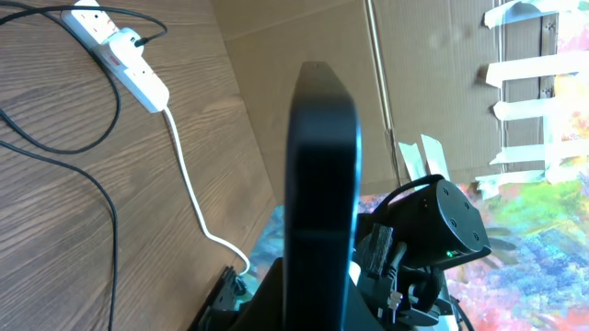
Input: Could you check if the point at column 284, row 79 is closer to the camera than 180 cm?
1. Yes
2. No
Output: 1.
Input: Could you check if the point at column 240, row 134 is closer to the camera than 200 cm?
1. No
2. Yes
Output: 2.
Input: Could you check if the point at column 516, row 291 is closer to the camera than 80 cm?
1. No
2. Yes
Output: 1.
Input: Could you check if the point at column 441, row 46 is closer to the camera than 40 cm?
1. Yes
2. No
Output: 2.
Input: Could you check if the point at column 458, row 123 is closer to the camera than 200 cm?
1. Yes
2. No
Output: 1.
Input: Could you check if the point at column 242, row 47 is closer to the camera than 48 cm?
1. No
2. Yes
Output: 1.
